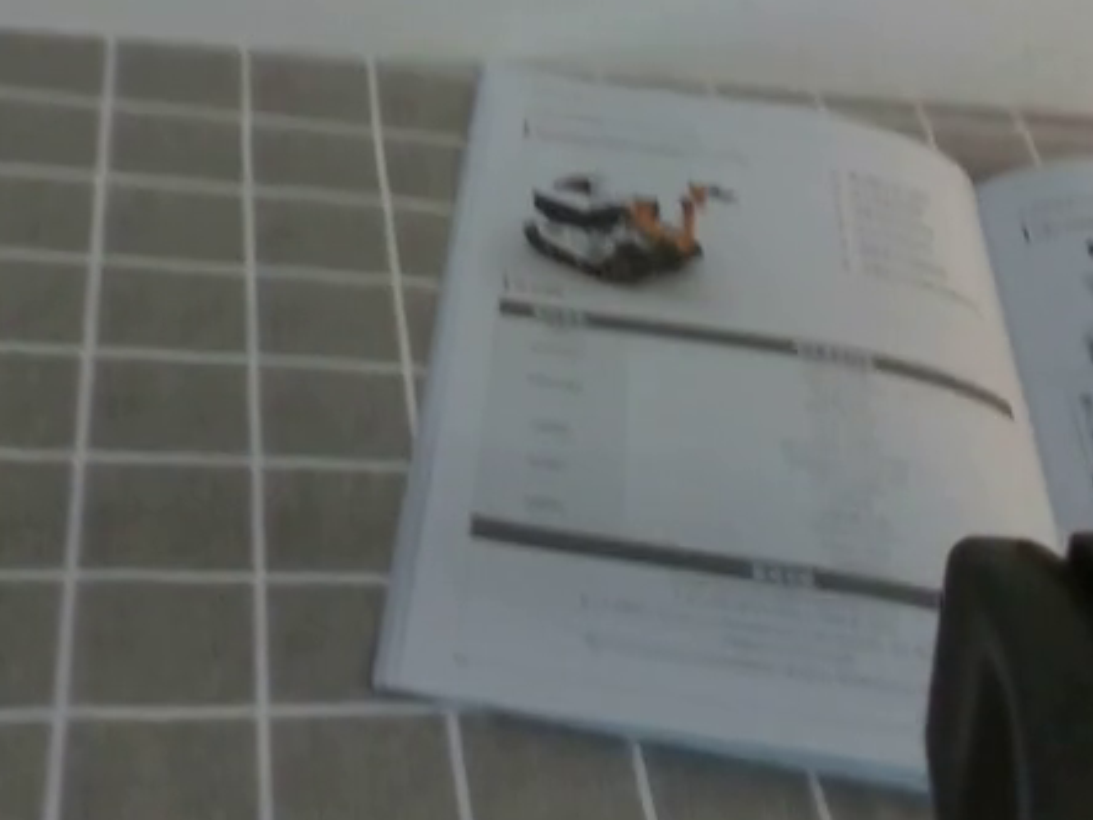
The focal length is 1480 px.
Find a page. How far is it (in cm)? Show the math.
Position in the image: (697, 483)
Endpoints: (434, 372), (1043, 478)
Size in pixels = √((1043 - 434)² + (478 - 372)²) = 618 px
Real size ≈ 22.0 cm
Distance = focal length · real size / size in pixels = 1480 · 22.0 / 618 = 52.7 cm
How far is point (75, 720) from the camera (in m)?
0.376
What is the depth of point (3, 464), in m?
0.429
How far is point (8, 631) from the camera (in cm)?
38.9
